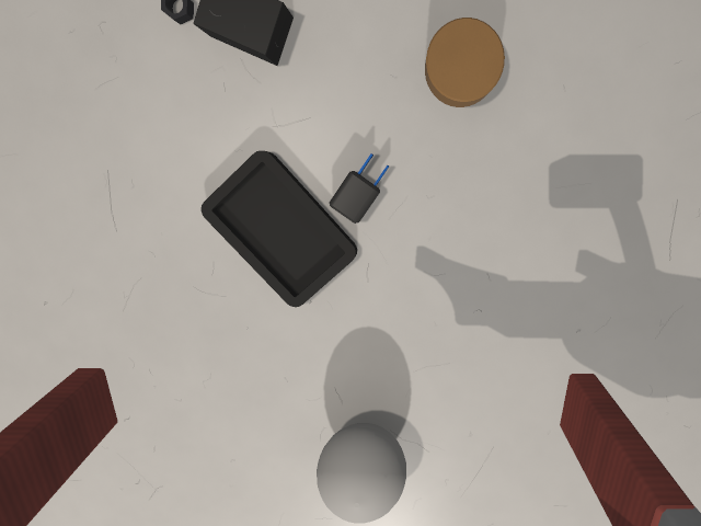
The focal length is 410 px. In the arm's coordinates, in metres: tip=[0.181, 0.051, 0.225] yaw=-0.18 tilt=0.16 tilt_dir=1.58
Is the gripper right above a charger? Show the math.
Charger: pixel (356, 194)
Where the gripper would land: (386, 244)
Offset right in the picture: about -0.020 m
Offset up in the picture: about 0.035 m
Picture right, in the arm's axes = (cos(yaw), sin(yaw)) = (cos(-0.18), sin(-0.18)) = (0.984, -0.179)
Picture up, in the arm's axes = (-sin(yaw), cos(yaw)) = (0.179, 0.984)
Move = offset right * picture right + offset up * picture up = -0.020 * (0.984, -0.179) + 0.035 * (0.179, 0.984) = (-0.013, 0.038) m
Goal = tip + move = (0.181, 0.051) + (-0.013, 0.038) = (0.168, 0.089) m
Distance to move = sqrt((-0.013)^2 + 0.038^2) = 0.040 m
Lined up (within 0.02 m)? 0.040 >= 0.02, so no
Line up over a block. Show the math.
Block: pixel (246, 25)
Where the gripper would land: (386, 244)
Offset right in the picture: about -0.083 m
Offset up in the picture: about 0.131 m
Picture right, in the arm's axes = (cos(yaw), sin(yaw)) = (cos(-0.18), sin(-0.18)) = (0.984, -0.179)
Picture up, in the arm's axes = (-sin(yaw), cos(yaw)) = (0.179, 0.984)
Move = offset right * picture right + offset up * picture up = -0.083 * (0.984, -0.179) + 0.131 * (0.179, 0.984) = (-0.058, 0.144) m
Goal = tip + move = (0.181, 0.051) + (-0.058, 0.144) = (0.123, 0.195) m
Distance to move = sqrt((-0.058)^2 + 0.144^2) = 0.155 m
Lined up to begin with (within 0.02 m)? 0.155 >= 0.02, so no
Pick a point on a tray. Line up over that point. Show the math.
Tray: pixel (278, 228)
Where the gripper would land: (386, 244)
Offset right in the picture: about -0.075 m
Offset up in the picture: about 0.011 m
Picture right, in the arm's axes = (cos(yaw), sin(yaw)) = (cos(-0.18), sin(-0.18)) = (0.984, -0.179)
Picture up, in the arm's axes = (-sin(yaw), cos(yaw)) = (0.179, 0.984)
Move = offset right * picture right + offset up * picture up = -0.075 * (0.984, -0.179) + 0.011 * (0.179, 0.984) = (-0.072, 0.024) m
Goal = tip + move = (0.181, 0.051) + (-0.072, 0.024) = (0.109, 0.075) m
Distance to move = sqrt((-0.072)^2 + 0.024^2) = 0.076 m
Lined up to begin with (within 0.02 m)? 0.076 >= 0.02, so no
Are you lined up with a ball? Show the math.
Ball: pixel (362, 472)
Where the gripper would land: (386, 244)
Offset right in the picture: about -0.012 m
Offset up in the picture: about -0.137 m
Picture right, in the arm's axes = (cos(yaw), sin(yaw)) = (cos(-0.18), sin(-0.18)) = (0.984, -0.179)
Picture up, in the arm's axes = (-sin(yaw), cos(yaw)) = (0.179, 0.984)
Move = offset right * picture right + offset up * picture up = -0.012 * (0.984, -0.179) + (-0.137) * (0.179, 0.984) = (-0.036, -0.133) m
Goal = tip + move = (0.181, 0.051) + (-0.036, -0.133) = (0.145, -0.082) m
Distance to move = sqrt((-0.036)^2 + (-0.133)^2) = 0.138 m
Lined up (within 0.02 m)? 0.138 >= 0.02, so no
